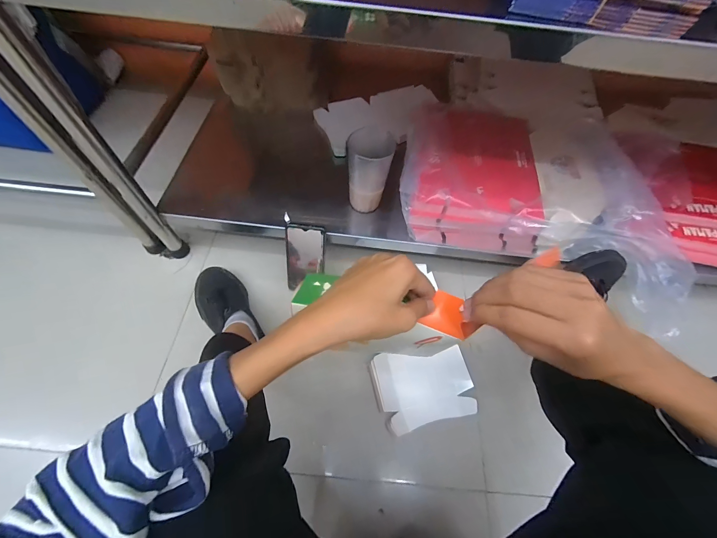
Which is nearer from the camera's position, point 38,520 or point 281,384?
point 38,520

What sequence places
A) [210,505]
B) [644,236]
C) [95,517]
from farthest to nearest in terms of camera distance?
[644,236] → [210,505] → [95,517]

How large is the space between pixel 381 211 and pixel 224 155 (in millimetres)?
397

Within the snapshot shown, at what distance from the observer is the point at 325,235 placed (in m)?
0.59

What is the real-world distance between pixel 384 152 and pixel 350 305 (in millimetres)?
412

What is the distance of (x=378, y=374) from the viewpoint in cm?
57.0

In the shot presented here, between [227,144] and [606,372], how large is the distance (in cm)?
80.1

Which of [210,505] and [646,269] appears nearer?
[210,505]

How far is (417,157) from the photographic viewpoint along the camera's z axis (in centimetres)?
57.6

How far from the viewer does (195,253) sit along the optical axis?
2.367 feet

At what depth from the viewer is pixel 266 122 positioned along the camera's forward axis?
75.5 cm

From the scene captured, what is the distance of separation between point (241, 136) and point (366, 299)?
0.70 m

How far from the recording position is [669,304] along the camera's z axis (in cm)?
52.3

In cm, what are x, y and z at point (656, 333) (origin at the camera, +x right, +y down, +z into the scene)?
(53.9, 11.7, 54.9)

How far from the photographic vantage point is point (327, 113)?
0.78 m

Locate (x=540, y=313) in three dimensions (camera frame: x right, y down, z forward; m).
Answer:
(0.116, 0.028, 0.194)

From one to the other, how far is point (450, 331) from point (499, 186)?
16.94 inches

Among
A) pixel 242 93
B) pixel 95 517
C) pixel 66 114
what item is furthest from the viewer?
pixel 242 93

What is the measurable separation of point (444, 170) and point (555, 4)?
0.30 meters

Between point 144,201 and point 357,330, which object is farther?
point 144,201

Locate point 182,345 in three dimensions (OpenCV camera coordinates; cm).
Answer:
(-35.1, 15.2, 60.6)

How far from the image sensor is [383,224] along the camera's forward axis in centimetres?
68.9

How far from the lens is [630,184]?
0.55 meters
